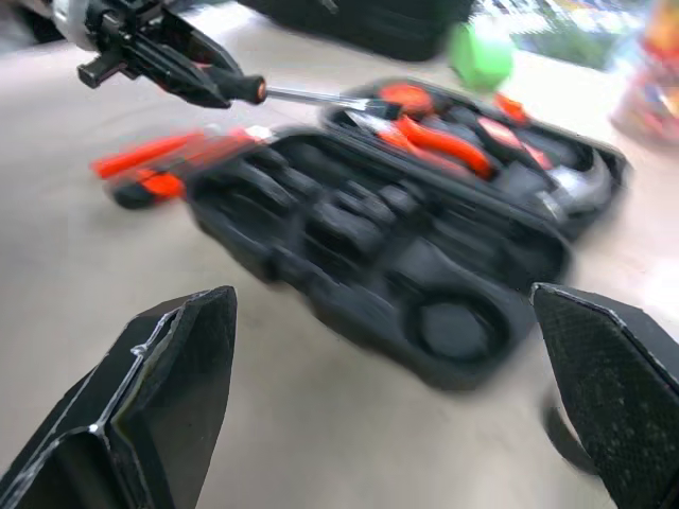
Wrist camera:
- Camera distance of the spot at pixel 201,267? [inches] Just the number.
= 10.8
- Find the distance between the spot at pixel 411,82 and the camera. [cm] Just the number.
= 41.3
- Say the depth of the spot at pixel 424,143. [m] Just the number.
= 0.351
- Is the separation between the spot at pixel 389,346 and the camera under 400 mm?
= yep
